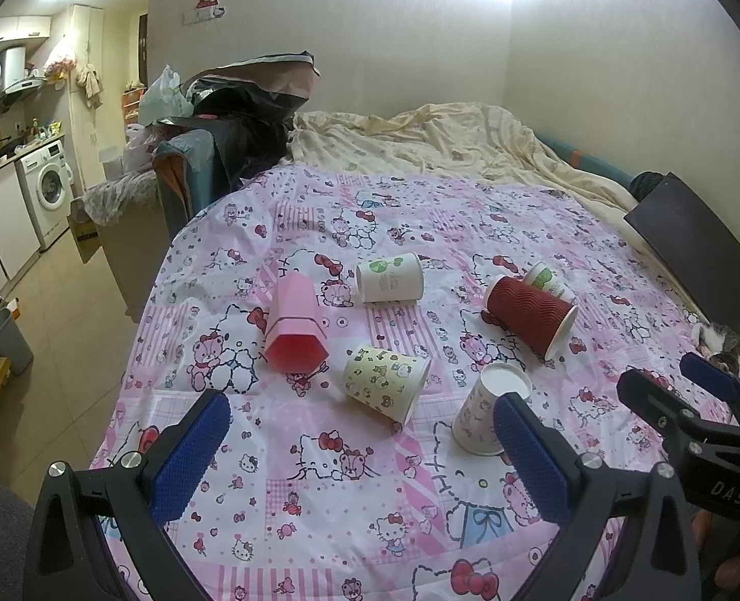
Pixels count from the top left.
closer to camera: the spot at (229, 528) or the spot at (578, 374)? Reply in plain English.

Looks like the spot at (229, 528).

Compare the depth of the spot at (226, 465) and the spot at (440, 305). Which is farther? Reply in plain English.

The spot at (440, 305), by depth.

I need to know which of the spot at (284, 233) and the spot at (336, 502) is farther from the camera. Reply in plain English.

The spot at (284, 233), by depth.

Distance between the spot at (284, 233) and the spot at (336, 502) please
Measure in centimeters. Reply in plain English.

I'd say 47.4 cm.

